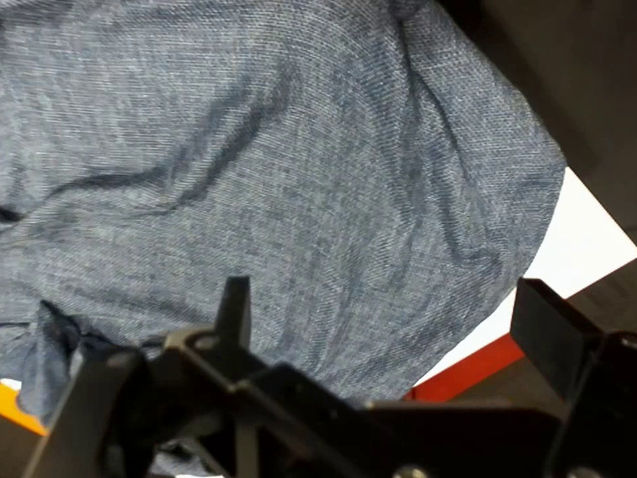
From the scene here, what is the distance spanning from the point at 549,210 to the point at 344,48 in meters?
0.278

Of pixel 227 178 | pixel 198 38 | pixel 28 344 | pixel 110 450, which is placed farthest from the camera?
pixel 28 344

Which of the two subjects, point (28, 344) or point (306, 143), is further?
point (28, 344)

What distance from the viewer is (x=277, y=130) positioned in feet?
1.587

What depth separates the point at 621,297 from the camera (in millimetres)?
1636

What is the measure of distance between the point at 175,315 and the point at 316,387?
53.6 centimetres

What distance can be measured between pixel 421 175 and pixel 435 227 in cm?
6.9

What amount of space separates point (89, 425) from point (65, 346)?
60.2 cm

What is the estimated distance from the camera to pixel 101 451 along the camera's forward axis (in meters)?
0.080

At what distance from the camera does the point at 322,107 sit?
0.471 m

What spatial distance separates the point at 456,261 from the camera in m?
0.574

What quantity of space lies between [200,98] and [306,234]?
187 mm

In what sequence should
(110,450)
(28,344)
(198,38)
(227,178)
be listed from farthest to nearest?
(28,344), (227,178), (198,38), (110,450)

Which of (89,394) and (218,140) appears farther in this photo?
(218,140)

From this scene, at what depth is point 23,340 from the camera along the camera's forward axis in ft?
2.026

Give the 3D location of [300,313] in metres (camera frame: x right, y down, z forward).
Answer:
(-0.023, 0.094, 0.609)

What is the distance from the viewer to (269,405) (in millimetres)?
87

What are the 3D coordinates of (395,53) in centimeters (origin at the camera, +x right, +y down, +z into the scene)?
(6.7, -16.3, 43.5)

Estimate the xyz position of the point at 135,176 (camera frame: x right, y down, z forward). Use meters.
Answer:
(-0.192, -0.065, 0.498)

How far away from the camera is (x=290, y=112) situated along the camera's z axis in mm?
473

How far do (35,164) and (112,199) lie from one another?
0.092 metres

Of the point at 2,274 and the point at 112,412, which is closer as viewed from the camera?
the point at 112,412

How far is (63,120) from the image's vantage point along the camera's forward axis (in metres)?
0.461
